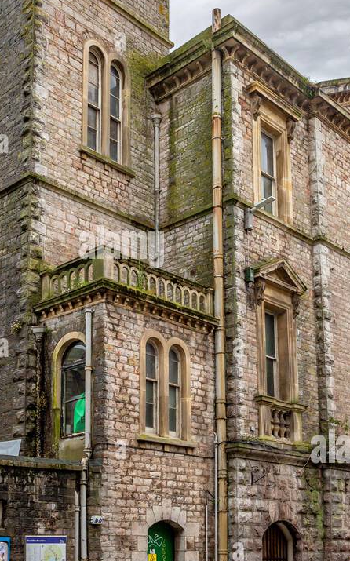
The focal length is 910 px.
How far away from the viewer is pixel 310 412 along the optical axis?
22961 millimetres

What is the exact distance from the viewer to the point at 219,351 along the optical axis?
20463 mm

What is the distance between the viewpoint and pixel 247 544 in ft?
64.0

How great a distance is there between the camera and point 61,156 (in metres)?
21.0

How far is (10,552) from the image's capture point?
51.9 feet

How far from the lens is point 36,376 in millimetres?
19044

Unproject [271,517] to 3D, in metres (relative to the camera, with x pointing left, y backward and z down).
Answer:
(-2.16, -20.52, 5.29)

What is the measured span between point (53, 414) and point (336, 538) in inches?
323

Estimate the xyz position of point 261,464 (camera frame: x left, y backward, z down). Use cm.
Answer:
(-193, -2054, 412)

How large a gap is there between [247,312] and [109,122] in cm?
603

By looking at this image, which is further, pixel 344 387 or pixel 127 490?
pixel 344 387

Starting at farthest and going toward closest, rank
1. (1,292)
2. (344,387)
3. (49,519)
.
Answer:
(344,387)
(1,292)
(49,519)

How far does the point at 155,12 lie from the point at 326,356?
10603 mm

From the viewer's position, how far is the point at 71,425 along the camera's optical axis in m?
18.1

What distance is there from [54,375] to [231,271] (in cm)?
488

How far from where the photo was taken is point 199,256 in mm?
21792

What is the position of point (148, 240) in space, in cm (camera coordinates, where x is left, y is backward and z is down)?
(67, -2316, -101)

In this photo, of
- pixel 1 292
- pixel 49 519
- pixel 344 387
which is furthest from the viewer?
pixel 344 387

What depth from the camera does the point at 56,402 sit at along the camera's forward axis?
18523 mm

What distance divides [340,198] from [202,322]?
304 inches

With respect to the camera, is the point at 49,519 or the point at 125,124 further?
the point at 125,124

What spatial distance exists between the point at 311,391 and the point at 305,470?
207 centimetres

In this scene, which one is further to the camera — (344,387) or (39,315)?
(344,387)
